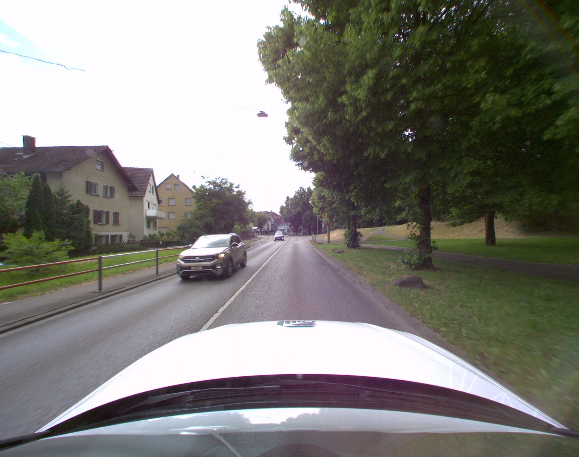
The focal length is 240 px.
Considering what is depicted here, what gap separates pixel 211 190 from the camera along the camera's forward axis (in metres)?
24.9

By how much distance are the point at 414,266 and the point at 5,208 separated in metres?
22.4

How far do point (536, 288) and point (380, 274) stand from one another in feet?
10.5

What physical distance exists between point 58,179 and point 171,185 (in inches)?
982

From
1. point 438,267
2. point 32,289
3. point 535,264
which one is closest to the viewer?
point 32,289

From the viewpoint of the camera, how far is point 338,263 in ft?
33.4

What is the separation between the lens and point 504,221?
2857 centimetres

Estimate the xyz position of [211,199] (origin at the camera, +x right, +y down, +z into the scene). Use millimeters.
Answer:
(-8087, -2948, 24583)

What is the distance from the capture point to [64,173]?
20.0 meters

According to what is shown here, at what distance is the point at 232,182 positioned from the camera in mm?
24714

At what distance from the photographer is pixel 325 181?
10.6m

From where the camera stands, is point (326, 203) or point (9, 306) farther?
point (326, 203)

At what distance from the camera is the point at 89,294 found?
19.2 ft

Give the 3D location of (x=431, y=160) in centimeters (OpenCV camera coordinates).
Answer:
(359, -169, 593)

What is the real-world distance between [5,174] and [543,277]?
2789cm

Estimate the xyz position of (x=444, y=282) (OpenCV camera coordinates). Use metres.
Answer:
(3.95, 1.37, 5.93)

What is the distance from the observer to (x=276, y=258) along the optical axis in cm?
1353

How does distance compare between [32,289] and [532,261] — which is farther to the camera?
[532,261]

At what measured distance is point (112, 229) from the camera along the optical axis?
2475cm

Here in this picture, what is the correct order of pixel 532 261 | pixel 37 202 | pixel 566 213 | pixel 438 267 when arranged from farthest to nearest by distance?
pixel 566 213
pixel 37 202
pixel 532 261
pixel 438 267

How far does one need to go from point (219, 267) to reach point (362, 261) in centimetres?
669

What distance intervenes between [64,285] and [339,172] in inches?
369

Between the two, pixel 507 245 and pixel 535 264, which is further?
pixel 507 245
